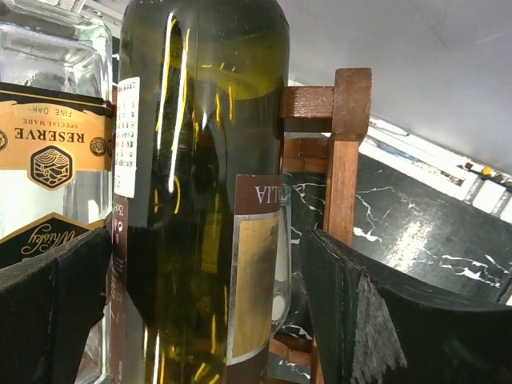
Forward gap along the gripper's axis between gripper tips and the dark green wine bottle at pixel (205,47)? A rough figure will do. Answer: 0.03 meters
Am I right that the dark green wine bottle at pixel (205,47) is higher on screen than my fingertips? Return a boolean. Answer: True
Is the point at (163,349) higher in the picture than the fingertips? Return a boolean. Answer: False
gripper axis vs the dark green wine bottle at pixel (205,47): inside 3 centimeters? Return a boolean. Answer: False
